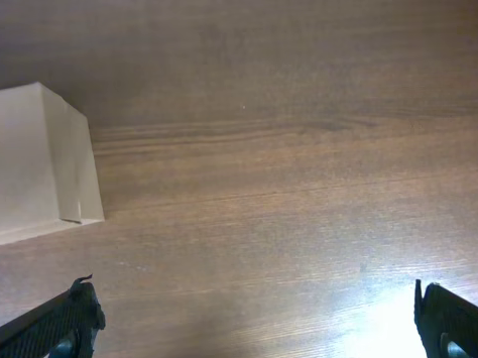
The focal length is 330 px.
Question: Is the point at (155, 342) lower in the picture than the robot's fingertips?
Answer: Yes.

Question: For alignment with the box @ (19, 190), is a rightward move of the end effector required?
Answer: No.

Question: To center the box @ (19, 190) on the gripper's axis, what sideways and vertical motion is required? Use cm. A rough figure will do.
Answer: left by 22 and down by 6

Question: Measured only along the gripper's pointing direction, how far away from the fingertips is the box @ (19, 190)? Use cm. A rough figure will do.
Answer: 19

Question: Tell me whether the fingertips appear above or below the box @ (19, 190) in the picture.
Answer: Below.

